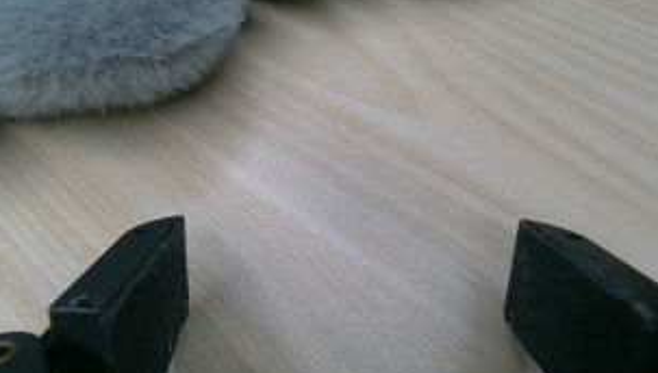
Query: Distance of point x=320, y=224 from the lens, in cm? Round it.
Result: 12
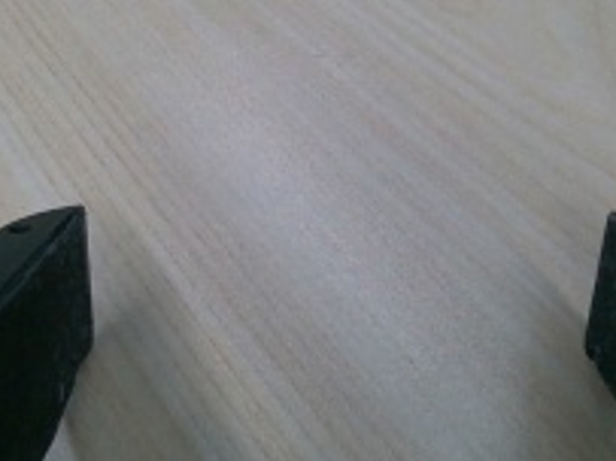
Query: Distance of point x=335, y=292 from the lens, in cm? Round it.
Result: 11
